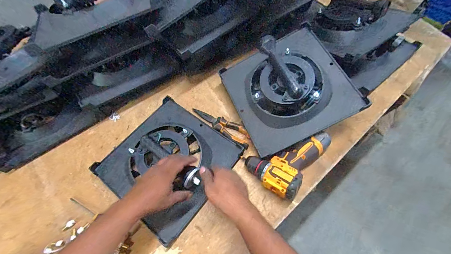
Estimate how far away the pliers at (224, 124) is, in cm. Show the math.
Edges: (192, 110), (249, 139)
Actual span across the view ≈ 19.2 cm
Span in the image = √((249 − 192)² + (139 − 110)²) = 64 px
Focal length ≈ 210 px
Distance from the camera = focal length × actual span ÷ span in the image = 210 × 19.2 ÷ 64 = 63.0 cm
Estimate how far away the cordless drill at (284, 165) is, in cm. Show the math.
Edges: (246, 167), (331, 139)
Actual span across the view ≈ 23.2 cm
Span in the image = √((331 − 246)² + (167 − 139)²) = 89 px
Distance from the camera = focal length × actual span ÷ span in the image = 210 × 23.2 ÷ 89 = 54.7 cm
